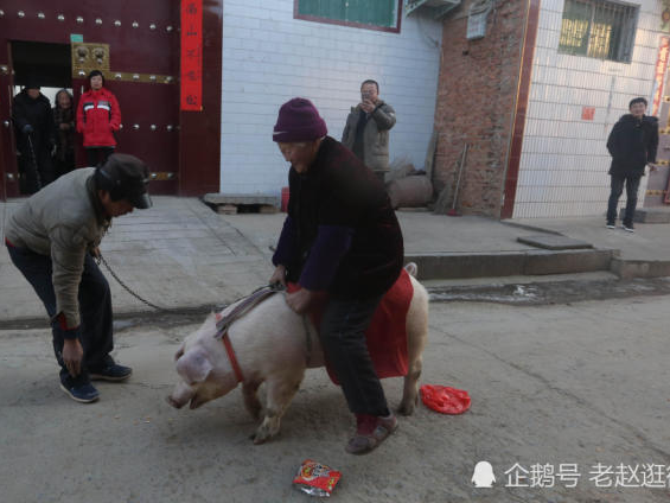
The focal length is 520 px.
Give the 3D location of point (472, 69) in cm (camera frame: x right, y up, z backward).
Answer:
(237, 313, -892)

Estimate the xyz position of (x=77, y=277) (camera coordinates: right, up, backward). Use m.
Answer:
(-1.25, -0.12, -2.49)

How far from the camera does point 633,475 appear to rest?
236 centimetres

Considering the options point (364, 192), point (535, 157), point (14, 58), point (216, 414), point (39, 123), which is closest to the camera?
point (364, 192)

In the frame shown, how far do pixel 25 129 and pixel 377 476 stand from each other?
707cm

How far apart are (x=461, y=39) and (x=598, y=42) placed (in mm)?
2257

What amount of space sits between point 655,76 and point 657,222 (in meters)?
2.63

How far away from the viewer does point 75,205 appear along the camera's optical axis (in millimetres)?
2431

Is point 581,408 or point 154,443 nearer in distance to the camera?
point 154,443

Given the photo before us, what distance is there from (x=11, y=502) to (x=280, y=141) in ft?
5.86

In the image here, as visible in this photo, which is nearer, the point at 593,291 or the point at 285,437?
the point at 285,437

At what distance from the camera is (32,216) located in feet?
8.63

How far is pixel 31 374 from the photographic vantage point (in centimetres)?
311

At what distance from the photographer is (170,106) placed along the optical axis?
26.3 ft

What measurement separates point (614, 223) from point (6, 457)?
8.76 metres

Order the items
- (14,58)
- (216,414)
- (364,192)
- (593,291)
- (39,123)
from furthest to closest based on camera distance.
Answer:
(14,58) → (39,123) → (593,291) → (216,414) → (364,192)

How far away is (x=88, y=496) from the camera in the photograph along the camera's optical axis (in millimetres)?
2049

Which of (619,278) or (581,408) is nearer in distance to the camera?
(581,408)

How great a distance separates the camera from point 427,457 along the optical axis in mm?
2425

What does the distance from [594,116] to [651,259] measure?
3.36 meters

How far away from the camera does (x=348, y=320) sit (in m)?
2.32

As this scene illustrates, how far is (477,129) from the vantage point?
8.96m

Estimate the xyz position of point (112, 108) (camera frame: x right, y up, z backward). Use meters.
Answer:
(-3.12, 2.00, -7.21)
